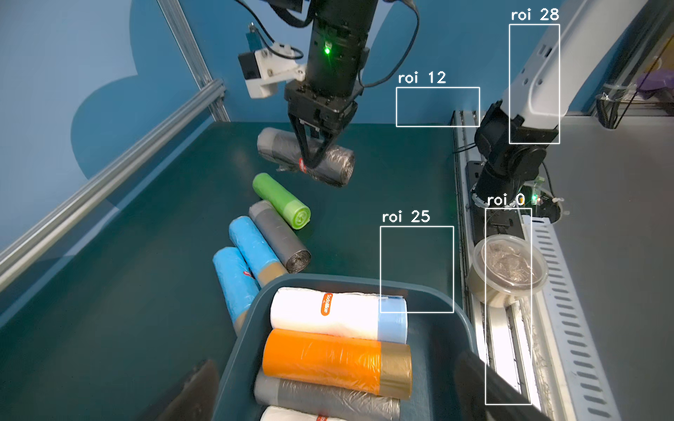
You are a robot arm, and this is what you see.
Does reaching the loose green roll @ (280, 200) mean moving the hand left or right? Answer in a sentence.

To grasp the loose green roll @ (280, 200), the jaws have to slide left.

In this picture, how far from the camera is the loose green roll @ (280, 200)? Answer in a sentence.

The depth of the loose green roll @ (280, 200) is 432mm.

